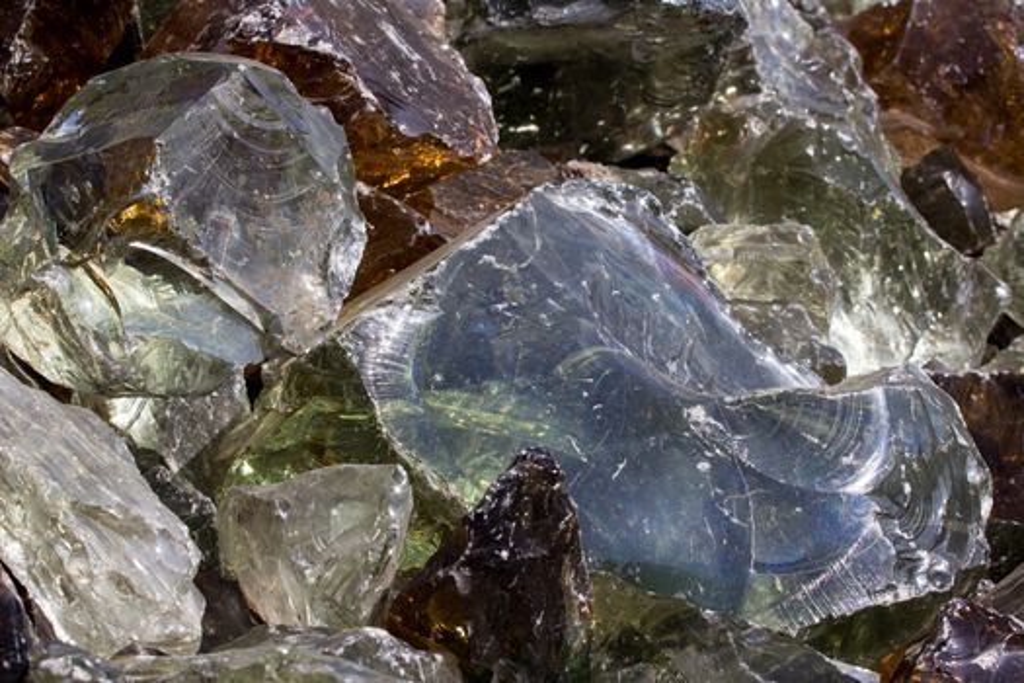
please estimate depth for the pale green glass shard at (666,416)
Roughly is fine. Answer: 0.92m from the camera.
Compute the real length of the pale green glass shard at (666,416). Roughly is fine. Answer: Roughly 0.19m at its longest.
